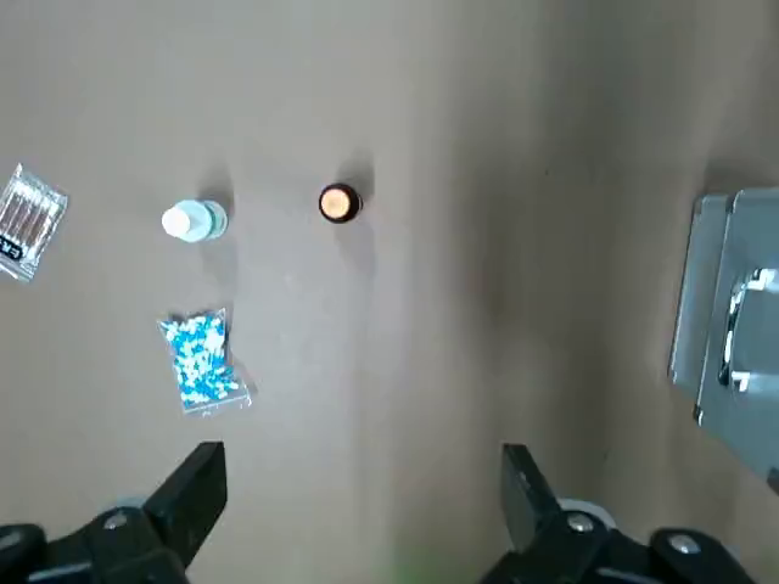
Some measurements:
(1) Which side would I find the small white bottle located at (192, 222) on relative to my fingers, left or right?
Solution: left
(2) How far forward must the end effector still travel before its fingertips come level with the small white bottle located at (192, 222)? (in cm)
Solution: 36.1 centimeters
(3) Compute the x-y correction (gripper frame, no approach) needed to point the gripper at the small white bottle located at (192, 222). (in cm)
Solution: 21.2 centimeters to the left, 8.8 centimeters up
